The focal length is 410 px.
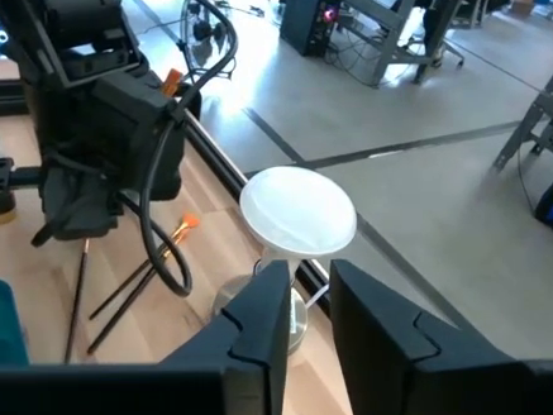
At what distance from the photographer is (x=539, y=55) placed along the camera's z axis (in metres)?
5.036

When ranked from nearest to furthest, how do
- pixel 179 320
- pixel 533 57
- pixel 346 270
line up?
pixel 346 270
pixel 179 320
pixel 533 57

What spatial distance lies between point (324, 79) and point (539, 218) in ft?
6.038

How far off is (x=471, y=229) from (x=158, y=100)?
86.76 inches

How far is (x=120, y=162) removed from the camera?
306 mm

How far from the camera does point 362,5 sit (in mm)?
3267

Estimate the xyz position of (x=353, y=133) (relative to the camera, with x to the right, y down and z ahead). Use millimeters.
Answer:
(506, -485, 2703)

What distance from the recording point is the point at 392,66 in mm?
3769

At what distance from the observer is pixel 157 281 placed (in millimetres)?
439

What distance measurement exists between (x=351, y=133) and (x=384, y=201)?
679 millimetres

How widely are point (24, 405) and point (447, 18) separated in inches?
153.27

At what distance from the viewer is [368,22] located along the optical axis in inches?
138.42

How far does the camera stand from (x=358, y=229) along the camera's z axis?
6.456ft

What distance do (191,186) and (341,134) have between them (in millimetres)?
2192

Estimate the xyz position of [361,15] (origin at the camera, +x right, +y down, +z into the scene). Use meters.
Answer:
(0.729, -1.647, 3.530)

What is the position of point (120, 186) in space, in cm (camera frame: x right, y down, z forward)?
(-12.3, -1.6, 32.5)

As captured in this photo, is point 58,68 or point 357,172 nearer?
point 58,68

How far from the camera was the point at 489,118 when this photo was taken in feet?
11.240

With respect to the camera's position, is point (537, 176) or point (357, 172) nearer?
point (357, 172)

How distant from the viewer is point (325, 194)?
0.333 m

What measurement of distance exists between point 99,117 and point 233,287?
21.8 cm

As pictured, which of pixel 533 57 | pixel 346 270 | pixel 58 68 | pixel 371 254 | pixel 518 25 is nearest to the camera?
pixel 346 270
